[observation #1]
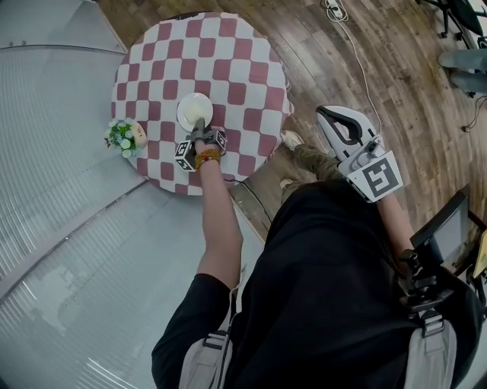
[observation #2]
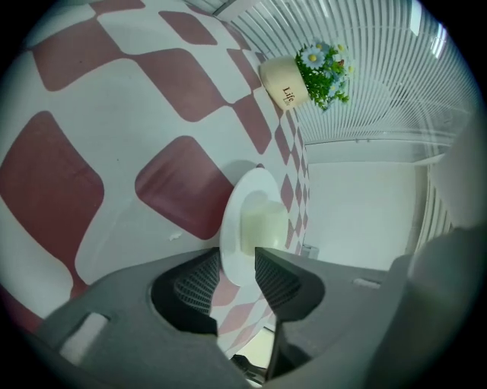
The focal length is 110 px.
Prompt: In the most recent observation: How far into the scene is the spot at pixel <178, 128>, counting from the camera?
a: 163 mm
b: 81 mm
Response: b

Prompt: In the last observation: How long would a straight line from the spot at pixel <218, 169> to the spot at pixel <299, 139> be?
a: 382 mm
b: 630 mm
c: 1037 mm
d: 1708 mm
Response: a

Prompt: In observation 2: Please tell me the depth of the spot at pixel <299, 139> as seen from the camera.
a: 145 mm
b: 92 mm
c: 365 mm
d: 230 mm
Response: c

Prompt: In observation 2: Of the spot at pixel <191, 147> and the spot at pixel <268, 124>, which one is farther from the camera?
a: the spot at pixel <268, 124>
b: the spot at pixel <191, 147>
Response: a

